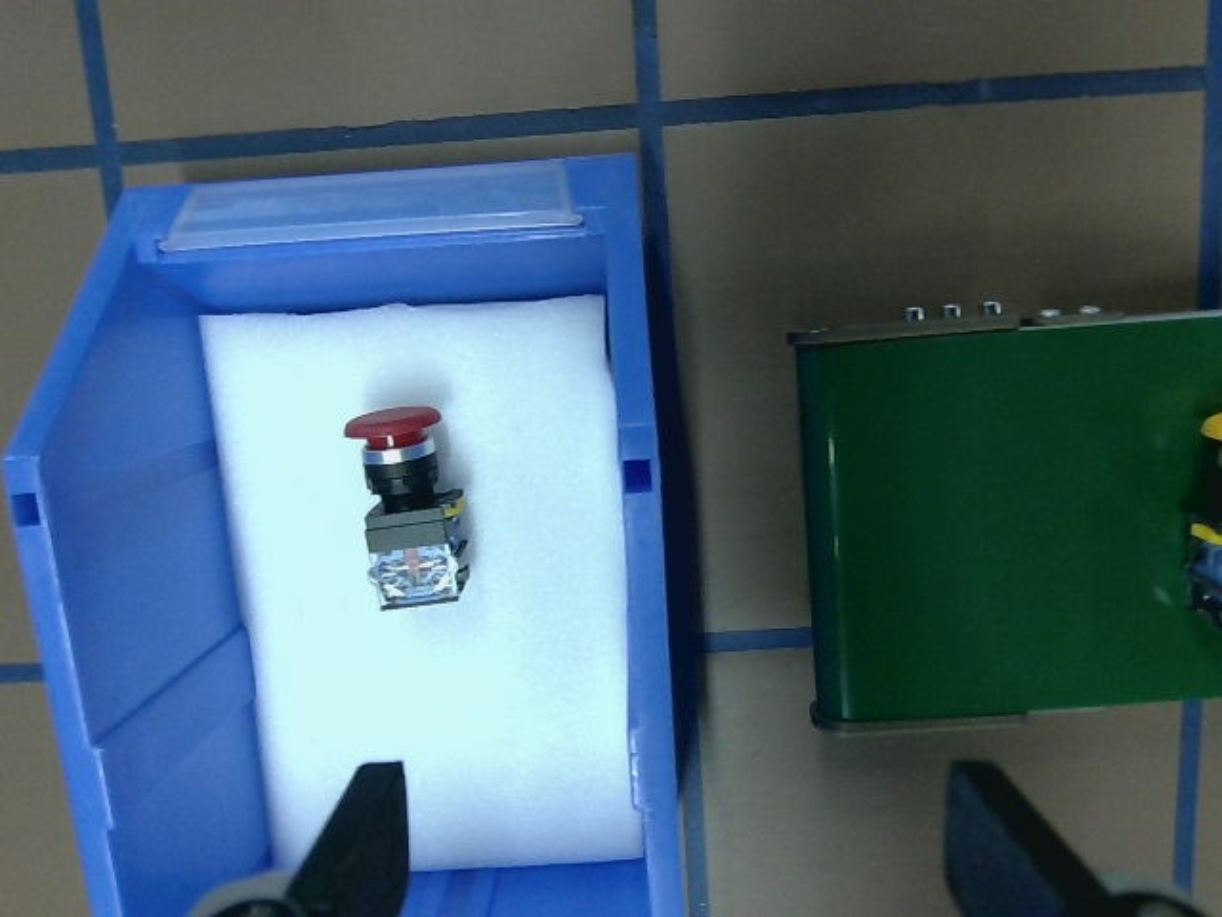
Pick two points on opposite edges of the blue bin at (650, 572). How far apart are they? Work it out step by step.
Physical span ≈ 20.1 cm
Opposite edges: (21, 570), (663, 535)
Span in the image = sqrt((663 - 21)^2 + (570 - 535)^2) = 643 px
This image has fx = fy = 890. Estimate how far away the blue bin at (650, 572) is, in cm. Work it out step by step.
Depth = focal length * physical span / span in the image = 890 * 20.1 / 643 = 27.8 cm
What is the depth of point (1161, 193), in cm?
38.0
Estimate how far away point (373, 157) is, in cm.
38.4
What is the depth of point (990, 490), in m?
0.34
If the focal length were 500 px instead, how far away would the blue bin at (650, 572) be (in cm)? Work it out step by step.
Depth = focal length * physical span / span in the image = 500 * 20.1 / 643 = 15.6 cm
